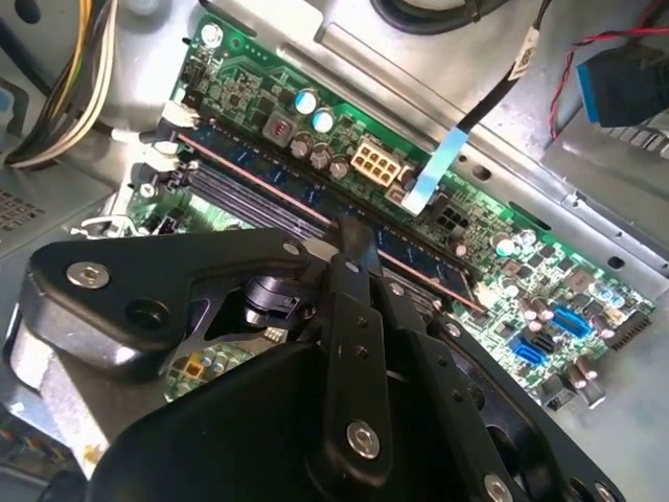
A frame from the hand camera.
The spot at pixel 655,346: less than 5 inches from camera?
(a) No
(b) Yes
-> a
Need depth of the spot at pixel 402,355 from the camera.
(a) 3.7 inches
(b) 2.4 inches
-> a
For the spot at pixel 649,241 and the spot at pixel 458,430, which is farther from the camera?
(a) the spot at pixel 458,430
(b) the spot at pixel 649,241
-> b
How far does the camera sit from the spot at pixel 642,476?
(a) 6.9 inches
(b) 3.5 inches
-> a
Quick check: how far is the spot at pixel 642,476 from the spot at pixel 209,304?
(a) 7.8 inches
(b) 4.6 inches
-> a
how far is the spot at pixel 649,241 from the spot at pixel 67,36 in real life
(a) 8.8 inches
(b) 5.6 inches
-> a
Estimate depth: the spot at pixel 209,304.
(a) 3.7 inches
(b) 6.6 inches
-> a
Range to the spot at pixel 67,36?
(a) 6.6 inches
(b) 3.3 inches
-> a
